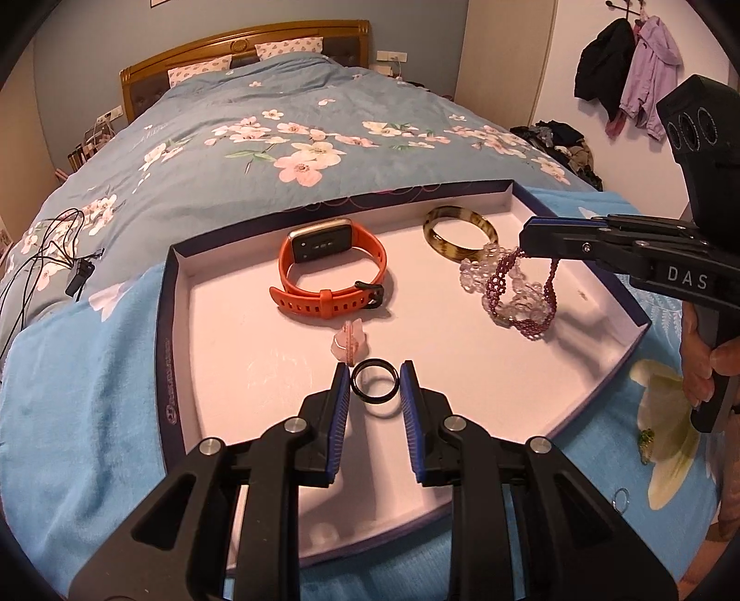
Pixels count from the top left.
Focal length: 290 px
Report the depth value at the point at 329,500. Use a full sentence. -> The depth of the point at 329,500 is 4 inches.
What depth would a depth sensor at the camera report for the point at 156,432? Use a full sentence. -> The depth of the point at 156,432 is 4 inches.
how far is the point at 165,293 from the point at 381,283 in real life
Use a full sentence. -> Taking depth into account, the point at 381,283 and the point at 165,293 are 5 inches apart.
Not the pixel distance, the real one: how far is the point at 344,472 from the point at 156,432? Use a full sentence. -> The direct distance between the point at 344,472 and the point at 156,432 works out to 4 inches.
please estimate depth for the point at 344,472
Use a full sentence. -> Relative to the camera, the point at 344,472 sits at a depth of 4 inches.
